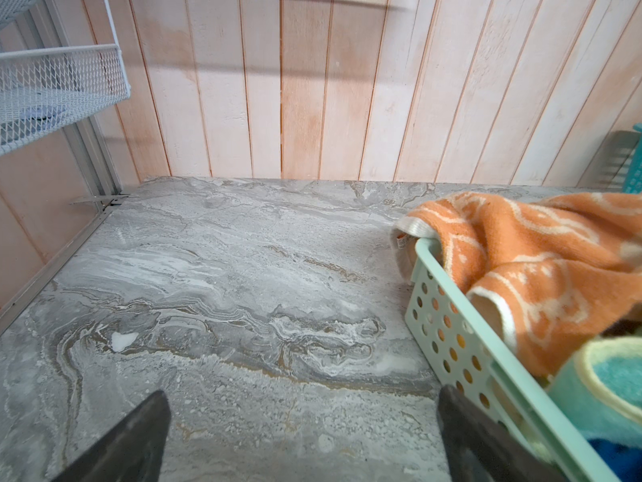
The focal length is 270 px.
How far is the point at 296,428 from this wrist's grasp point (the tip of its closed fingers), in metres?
0.108

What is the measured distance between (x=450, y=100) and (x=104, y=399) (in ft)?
1.772

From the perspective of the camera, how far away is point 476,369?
165 millimetres

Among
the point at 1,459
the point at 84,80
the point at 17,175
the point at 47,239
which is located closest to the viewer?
the point at 1,459

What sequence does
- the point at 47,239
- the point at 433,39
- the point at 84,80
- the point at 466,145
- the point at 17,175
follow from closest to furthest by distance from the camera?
the point at 84,80
the point at 17,175
the point at 47,239
the point at 433,39
the point at 466,145

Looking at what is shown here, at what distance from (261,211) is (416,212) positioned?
0.228 meters

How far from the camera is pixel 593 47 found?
0.429 m

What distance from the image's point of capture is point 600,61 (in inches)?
17.34

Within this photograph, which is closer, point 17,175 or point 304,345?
point 304,345

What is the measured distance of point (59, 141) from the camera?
33.6 cm

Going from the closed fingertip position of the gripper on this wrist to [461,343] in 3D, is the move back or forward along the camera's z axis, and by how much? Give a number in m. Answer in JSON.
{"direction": "forward", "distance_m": 0.084}

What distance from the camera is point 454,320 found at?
17.9cm

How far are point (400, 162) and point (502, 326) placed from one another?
36.6cm

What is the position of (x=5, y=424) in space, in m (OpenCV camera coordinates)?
(-0.209, 0.113, 0.160)

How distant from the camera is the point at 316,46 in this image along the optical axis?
382 mm

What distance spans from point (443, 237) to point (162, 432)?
0.636 feet

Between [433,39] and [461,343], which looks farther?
[433,39]

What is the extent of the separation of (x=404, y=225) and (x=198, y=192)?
326mm

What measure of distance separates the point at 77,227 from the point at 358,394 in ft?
1.412

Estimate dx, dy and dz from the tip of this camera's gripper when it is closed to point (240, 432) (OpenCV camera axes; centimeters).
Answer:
(-4.6, 6.6, 8.0)

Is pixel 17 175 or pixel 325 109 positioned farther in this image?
pixel 325 109

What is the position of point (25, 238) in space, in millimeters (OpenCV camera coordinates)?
(-356, -3, 299)

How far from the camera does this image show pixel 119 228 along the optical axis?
32.6 centimetres

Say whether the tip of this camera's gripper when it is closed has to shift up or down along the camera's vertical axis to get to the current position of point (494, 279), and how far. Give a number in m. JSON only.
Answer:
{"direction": "up", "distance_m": 0.030}

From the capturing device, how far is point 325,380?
20.6 centimetres

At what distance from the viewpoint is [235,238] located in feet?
1.084

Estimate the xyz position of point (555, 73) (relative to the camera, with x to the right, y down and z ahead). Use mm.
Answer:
(354, -237, 441)
